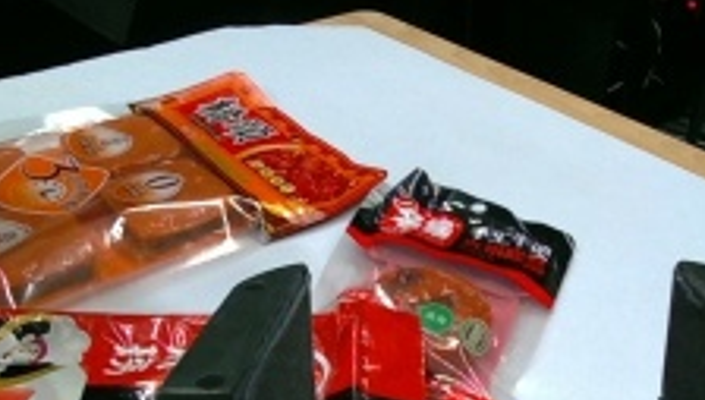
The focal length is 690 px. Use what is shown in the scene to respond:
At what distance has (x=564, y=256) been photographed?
14.30 inches

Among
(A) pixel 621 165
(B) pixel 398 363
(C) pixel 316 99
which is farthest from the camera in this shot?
(C) pixel 316 99

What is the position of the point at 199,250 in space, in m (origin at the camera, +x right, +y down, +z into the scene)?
(-0.079, 0.027, 0.373)

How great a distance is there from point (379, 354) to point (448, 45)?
1.464 ft

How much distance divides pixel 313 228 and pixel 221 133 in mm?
114

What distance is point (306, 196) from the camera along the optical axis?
41.0 cm

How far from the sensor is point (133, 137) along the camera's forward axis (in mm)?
447

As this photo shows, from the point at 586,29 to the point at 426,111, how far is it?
1352 millimetres

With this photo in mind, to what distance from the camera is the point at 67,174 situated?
15.85 inches

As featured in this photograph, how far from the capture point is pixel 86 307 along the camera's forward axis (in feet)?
1.12

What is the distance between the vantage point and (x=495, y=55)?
1733 mm

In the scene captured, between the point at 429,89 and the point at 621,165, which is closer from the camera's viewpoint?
the point at 621,165

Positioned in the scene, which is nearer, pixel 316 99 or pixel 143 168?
pixel 143 168

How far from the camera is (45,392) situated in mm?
255

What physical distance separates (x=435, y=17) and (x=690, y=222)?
4.158 feet

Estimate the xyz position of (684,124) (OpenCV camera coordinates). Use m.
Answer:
(0.954, -0.220, 1.897)

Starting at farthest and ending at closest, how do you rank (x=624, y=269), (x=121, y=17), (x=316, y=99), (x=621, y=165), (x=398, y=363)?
(x=316, y=99) → (x=621, y=165) → (x=624, y=269) → (x=121, y=17) → (x=398, y=363)

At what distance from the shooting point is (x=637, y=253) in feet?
1.22

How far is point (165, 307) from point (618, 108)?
5.741ft

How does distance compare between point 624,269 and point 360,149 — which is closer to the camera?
point 624,269

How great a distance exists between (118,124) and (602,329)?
1.055 feet

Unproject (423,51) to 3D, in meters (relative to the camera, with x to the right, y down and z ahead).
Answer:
(0.065, -0.131, 0.623)

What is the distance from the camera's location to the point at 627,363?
0.30 meters
